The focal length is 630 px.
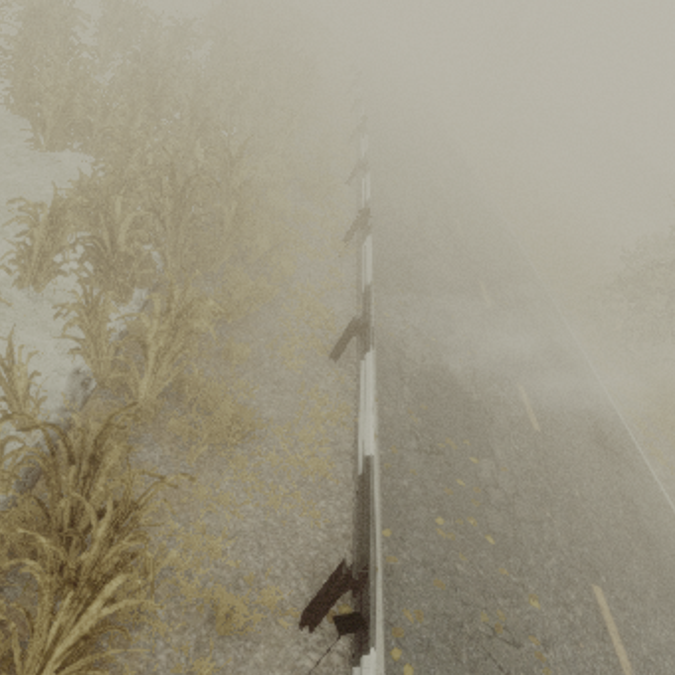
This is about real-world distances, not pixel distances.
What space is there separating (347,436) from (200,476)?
249 cm

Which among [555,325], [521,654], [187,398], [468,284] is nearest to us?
[521,654]

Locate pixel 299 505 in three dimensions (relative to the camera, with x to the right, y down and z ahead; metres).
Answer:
(-0.39, 2.02, 7.90)

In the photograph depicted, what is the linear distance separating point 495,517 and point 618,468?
490 cm

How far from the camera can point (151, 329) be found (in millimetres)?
7317

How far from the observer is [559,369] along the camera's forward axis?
15.4 meters

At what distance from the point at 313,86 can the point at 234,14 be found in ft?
13.4

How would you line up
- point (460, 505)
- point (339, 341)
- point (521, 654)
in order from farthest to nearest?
point (339, 341) > point (460, 505) > point (521, 654)

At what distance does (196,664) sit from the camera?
5.72 m

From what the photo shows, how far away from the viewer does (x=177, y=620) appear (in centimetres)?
609

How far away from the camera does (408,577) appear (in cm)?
754

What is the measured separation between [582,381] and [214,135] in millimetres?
10542

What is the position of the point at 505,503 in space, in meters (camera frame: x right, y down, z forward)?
(2.62, 2.52, 9.52)

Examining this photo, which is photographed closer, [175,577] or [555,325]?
[175,577]

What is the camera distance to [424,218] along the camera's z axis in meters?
20.0

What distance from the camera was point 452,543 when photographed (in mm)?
8302

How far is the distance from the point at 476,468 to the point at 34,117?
409 inches

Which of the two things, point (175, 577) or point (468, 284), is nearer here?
point (175, 577)

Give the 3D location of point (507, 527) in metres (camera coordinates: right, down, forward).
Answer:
(2.53, 2.75, 9.07)

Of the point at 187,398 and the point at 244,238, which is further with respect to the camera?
the point at 244,238

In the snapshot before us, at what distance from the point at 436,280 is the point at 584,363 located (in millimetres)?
4999
